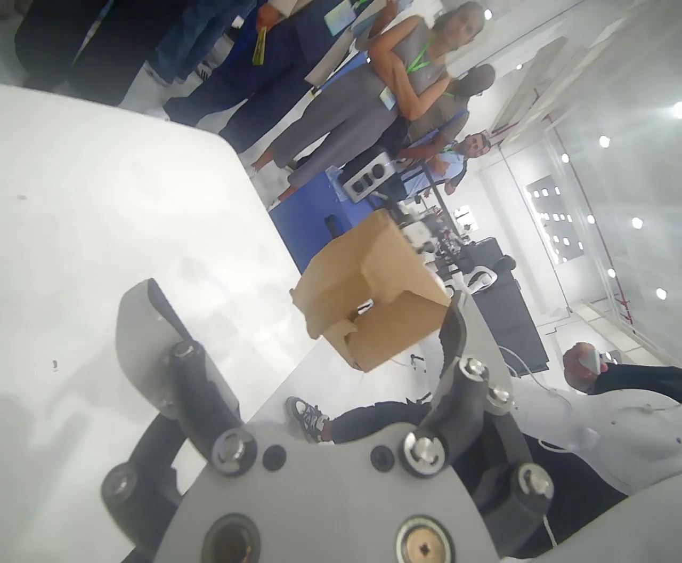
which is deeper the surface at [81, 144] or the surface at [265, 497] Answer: the surface at [81, 144]
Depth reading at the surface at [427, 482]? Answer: 54 millimeters
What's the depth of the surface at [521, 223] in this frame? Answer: 5638 millimeters
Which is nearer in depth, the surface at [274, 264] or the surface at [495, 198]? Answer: the surface at [274, 264]
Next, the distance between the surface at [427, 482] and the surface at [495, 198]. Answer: 7207 millimeters
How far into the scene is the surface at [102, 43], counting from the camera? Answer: 772 millimeters
